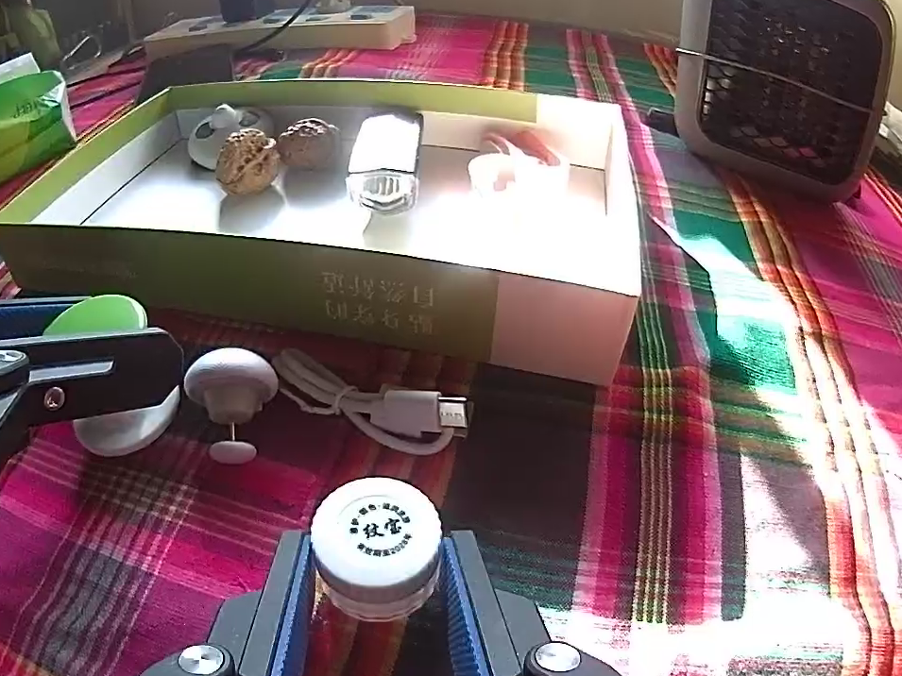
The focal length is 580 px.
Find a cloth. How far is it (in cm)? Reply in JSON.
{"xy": [798, 524], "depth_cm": 12.6}
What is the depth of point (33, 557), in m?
0.138
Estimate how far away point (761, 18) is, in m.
0.185
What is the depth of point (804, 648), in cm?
10.4
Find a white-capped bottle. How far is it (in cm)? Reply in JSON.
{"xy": [375, 546], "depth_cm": 11.2}
